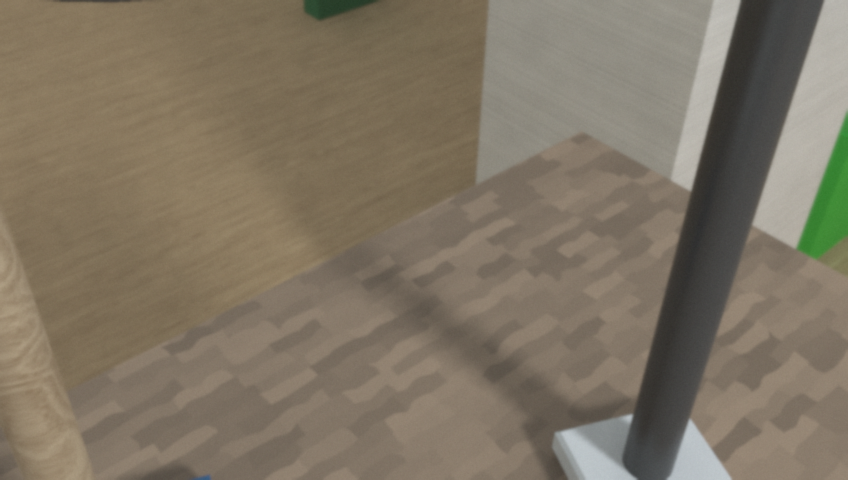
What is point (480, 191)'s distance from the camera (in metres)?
0.595

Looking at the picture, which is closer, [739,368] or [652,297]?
[739,368]

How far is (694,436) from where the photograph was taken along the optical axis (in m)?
0.419

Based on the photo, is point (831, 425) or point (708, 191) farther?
point (831, 425)

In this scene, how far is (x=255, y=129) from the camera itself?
2.382 metres

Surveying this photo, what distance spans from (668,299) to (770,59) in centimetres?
10.7

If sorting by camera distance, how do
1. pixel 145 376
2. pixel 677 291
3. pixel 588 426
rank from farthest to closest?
pixel 145 376, pixel 588 426, pixel 677 291

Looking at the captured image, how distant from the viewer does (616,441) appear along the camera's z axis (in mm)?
416

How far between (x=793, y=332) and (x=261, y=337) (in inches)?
11.62

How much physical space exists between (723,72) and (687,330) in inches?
4.11

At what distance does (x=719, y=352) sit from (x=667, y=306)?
0.528ft

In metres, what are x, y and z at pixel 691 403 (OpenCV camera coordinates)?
(0.111, 0.068, 0.368)

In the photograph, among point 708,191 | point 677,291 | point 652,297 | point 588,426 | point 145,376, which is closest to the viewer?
point 708,191

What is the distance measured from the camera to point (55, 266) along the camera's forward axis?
193.3 cm

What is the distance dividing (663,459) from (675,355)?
64 millimetres

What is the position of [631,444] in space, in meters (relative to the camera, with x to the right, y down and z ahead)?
(0.092, 0.090, 0.394)

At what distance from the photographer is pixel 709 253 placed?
1.033 feet

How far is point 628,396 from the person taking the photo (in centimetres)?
45.8

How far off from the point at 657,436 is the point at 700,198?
12.2cm

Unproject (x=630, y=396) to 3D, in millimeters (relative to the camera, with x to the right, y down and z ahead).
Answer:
(106, 81, 458)

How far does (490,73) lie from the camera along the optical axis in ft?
3.665

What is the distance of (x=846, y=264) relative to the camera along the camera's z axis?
6.553 feet
